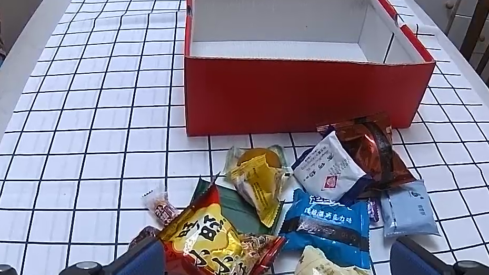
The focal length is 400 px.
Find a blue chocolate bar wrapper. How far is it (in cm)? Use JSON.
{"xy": [327, 226], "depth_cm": 34.3}
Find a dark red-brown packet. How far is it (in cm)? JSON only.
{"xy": [375, 150], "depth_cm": 38.0}
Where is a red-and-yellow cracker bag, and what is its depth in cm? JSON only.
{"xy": [217, 253], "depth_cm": 27.9}
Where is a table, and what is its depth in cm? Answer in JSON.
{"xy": [72, 124], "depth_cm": 42.8}
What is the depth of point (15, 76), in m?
0.476
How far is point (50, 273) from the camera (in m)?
0.300
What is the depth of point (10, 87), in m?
0.459
